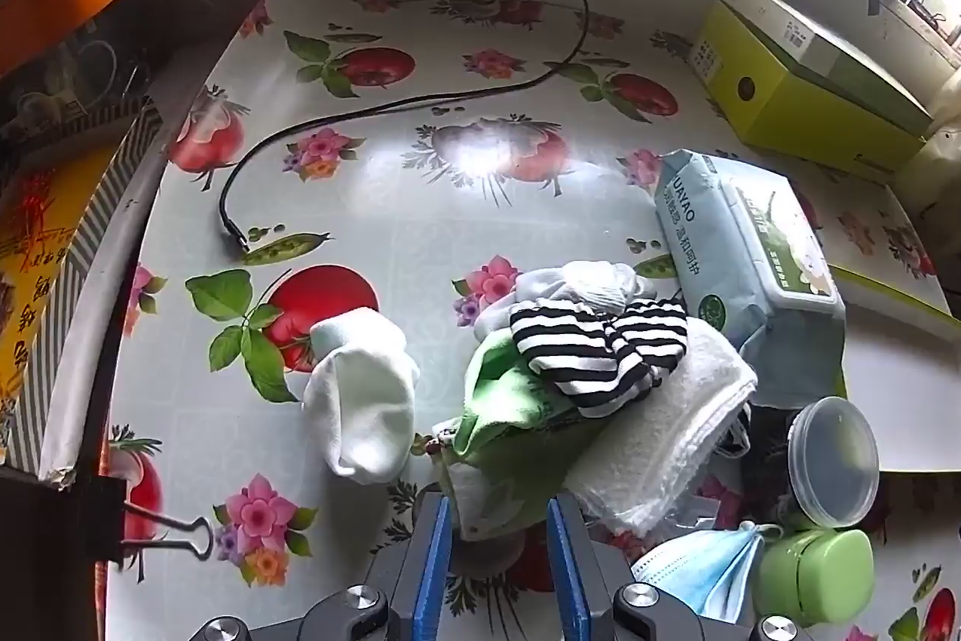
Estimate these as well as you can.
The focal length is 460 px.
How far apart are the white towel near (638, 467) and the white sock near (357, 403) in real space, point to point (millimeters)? Estimated: 119 millimeters.
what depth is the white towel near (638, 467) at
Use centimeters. Looks like 18.5 centimeters.
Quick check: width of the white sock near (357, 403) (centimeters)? The white sock near (357, 403): about 4.5 centimeters.
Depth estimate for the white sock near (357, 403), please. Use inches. Close to 7.2 inches.
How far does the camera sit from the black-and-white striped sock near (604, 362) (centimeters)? The black-and-white striped sock near (604, 362) sits about 18.1 centimeters away.
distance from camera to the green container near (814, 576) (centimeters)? About 17.5 centimeters from the camera.
